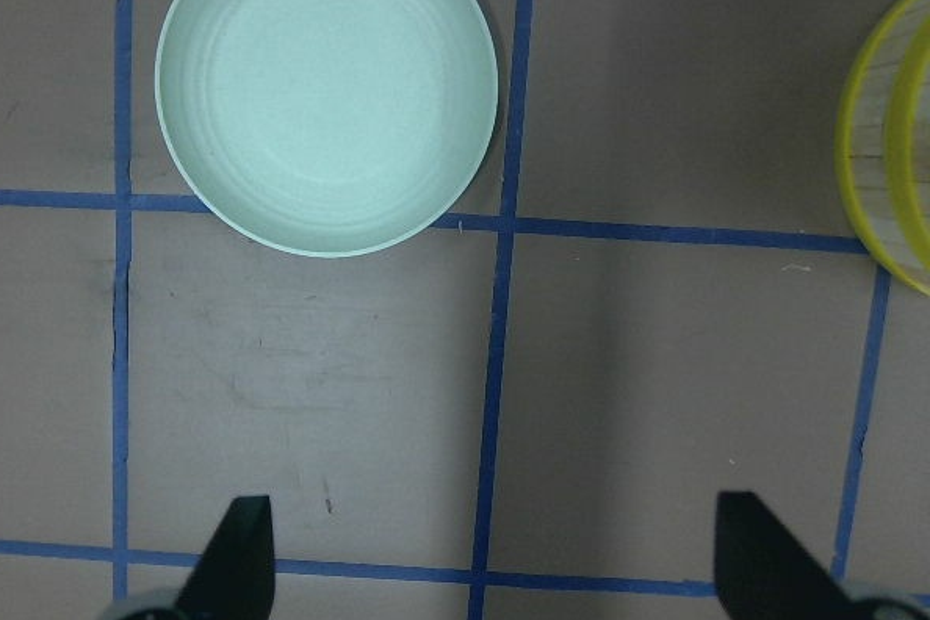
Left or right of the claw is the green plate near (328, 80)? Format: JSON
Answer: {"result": "left"}
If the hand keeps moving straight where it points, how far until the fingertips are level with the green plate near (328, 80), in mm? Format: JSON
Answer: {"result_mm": 298}
